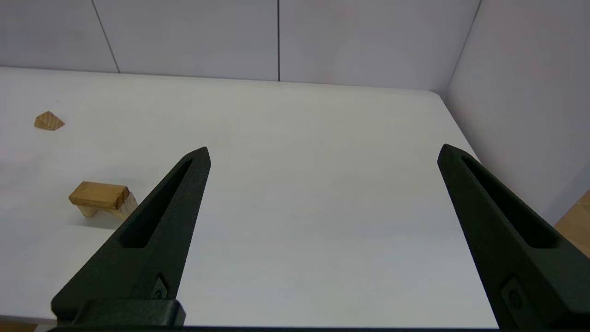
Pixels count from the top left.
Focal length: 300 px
1. Which of pixel <296, 19> and pixel <306, 240> is at the front, depth-wise?
Pixel <306, 240>
2. Is pixel <104, 42> less than 60 inches from the camera? Return a boolean.
True
3. Estimate depth: pixel <396, 58>. Use inches.
25.7 inches
4. Which object has the greater depth, pixel <527, 41> or pixel <175, 59>?
Pixel <175, 59>
5. What is the depth value of pixel <269, 84>, in inches?
27.9 inches
6. Now find how far pixel <175, 59> is from pixel <527, 41>. Use inches.
26.7 inches
7. Calculate the distance from pixel <269, 84> to pixel <104, 42>. Use inches.
15.4 inches
